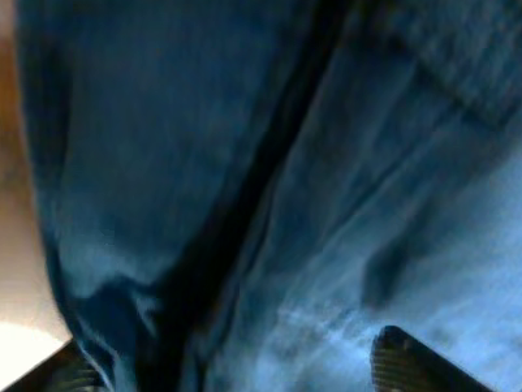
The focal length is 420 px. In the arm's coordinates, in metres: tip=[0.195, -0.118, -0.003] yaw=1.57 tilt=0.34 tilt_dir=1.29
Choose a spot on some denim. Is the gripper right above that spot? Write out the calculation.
Denim: at (240, 225)
Going straight down, the gripper lands at: (229, 332)
Offset right in the image ≈ 0.003 m
Offset up in the image ≈ 0.028 m
Image right, in the arm's axes = (cos(yaw), sin(yaw)) = (cos(1.57), sin(1.57)) = (0.001, 1.000)
Image up, in the arm's axes = (-sin(yaw), cos(yaw)) = (-1.000, 0.001)
Move = offset right × image right + offset up × image up = 0.003 × (0.001, 1.000) + 0.028 × (-1.000, 0.001) = (-0.028, 0.003) m
Target = tip + move = (0.195, -0.118) + (-0.028, 0.003) = (0.167, -0.115) m
Length of the move = √((-0.028)² + 0.003²) = 0.028 m
Lined up (within 0.02 m)? 0.028 ≥ 0.02, so no
